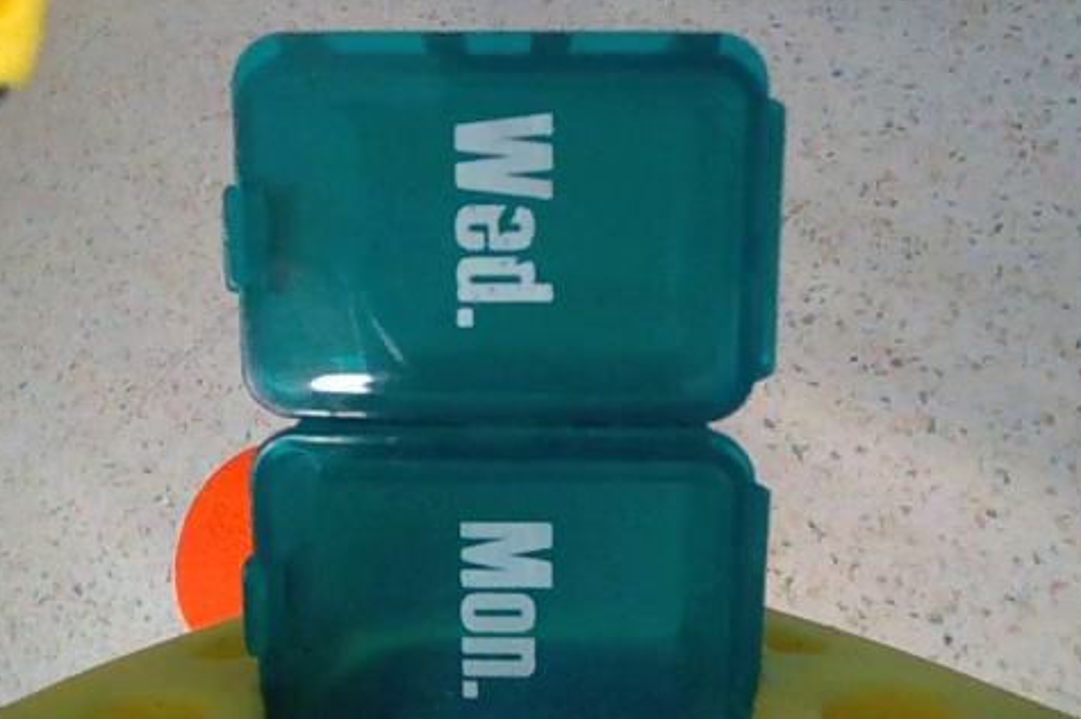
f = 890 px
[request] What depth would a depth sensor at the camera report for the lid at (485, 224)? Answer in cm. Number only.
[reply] 6.6
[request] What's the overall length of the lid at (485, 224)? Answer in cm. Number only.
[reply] 4.2
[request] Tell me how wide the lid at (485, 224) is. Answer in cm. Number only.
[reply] 2.9
